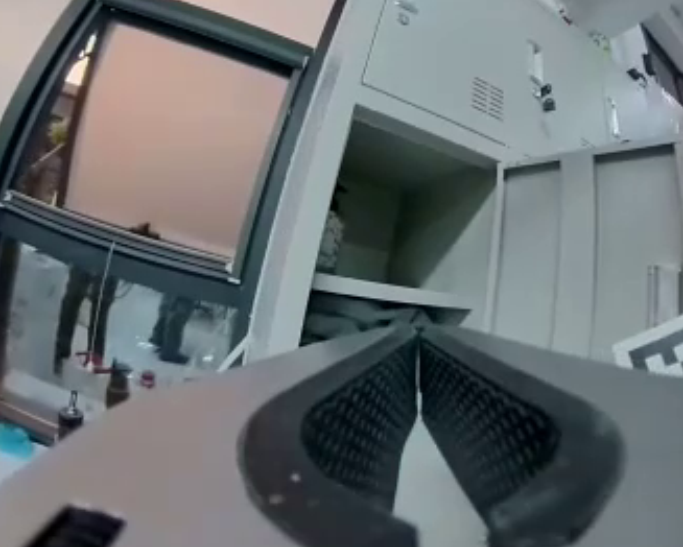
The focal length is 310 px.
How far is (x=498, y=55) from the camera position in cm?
40.1

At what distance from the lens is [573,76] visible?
0.461 m

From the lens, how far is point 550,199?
35.2 centimetres

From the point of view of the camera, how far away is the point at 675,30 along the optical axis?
1811mm

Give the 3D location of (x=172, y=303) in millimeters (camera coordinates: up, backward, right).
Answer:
(-127, -1127, -596)

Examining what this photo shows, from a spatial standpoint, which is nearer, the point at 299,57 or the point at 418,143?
the point at 418,143

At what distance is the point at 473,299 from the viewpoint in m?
0.470

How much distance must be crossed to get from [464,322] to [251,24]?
1.162 meters

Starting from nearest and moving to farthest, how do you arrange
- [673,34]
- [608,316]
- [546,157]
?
[608,316]
[546,157]
[673,34]

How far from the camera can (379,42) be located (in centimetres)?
34.5

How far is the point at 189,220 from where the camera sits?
107.0 centimetres

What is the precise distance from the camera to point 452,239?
54.9 cm

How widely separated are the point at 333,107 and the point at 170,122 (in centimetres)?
93.4

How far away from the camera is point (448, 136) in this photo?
0.383 meters

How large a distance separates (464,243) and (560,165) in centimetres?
21.0

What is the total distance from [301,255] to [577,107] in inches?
24.10

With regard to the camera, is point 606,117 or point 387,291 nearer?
point 387,291

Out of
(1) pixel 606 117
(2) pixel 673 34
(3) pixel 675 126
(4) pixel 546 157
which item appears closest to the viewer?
(4) pixel 546 157

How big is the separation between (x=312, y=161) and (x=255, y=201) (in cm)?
70.0

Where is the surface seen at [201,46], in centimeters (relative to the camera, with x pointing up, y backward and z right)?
(77.6, -93.9, -55.6)

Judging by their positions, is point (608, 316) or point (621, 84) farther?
point (621, 84)

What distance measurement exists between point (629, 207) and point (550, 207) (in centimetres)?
10.3

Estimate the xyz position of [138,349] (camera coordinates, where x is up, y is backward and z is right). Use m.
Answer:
(-0.311, -1.155, -0.745)
